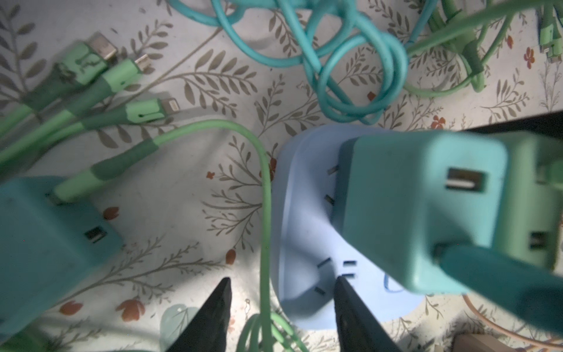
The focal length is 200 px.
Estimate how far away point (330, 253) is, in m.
0.095
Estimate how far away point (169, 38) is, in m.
0.097
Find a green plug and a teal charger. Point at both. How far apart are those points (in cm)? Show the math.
Green plug: pixel (83, 65), depth ≈ 8.4 cm
Teal charger: pixel (419, 184), depth ≈ 4.9 cm
Offset across the image ≈ 12.7 cm
Depth offset = 8.4 - 4.9 = 3.5 cm
Total distance = √(offset across the image² + depth offset²) = √(12.7² + 3.5²) = 13.2 cm
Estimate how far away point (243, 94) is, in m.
0.109
